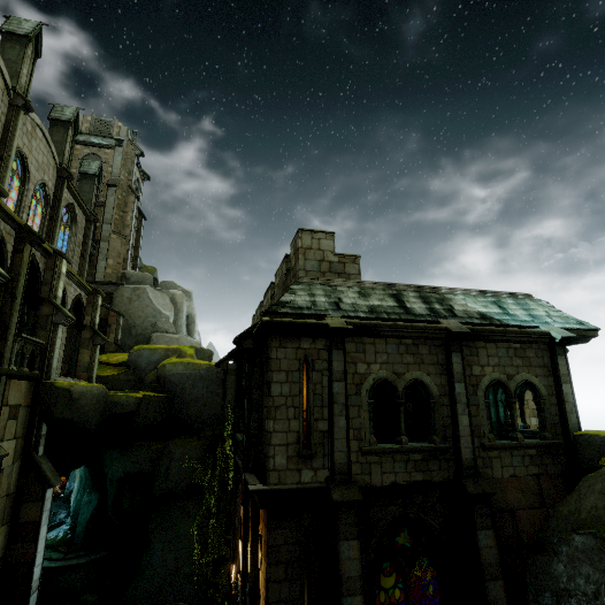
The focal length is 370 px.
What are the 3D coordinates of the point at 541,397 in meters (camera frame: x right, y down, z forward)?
(7.51, 3.00, 11.59)

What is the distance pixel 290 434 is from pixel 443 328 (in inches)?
216

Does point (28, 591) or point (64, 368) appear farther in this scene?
point (64, 368)

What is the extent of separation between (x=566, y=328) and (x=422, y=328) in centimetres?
579

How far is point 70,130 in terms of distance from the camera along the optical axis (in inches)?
978

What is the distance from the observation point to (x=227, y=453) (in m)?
18.0

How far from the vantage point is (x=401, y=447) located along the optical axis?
32.5 feet

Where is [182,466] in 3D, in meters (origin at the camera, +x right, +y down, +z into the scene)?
(-6.30, 8.60, 19.13)

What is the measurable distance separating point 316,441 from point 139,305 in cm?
2492

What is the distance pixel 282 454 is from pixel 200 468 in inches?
468

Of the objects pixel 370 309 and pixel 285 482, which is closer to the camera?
pixel 285 482

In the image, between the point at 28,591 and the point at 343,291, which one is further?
the point at 28,591

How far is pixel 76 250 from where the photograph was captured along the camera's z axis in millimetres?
27496

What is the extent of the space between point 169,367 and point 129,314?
10.2 m

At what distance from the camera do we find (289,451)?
9478mm

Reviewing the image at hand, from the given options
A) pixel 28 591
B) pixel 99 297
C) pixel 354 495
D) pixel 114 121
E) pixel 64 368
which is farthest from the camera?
pixel 114 121

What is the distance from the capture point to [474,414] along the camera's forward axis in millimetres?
10895

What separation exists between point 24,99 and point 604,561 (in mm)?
27195

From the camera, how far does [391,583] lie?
1535 centimetres

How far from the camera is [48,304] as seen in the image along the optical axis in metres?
15.9

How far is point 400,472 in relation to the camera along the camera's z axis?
32.5 ft

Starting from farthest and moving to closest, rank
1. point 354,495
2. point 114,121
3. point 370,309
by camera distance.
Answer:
1. point 114,121
2. point 370,309
3. point 354,495

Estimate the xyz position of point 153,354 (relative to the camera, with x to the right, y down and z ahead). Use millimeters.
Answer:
(-9617, 3399, 23663)
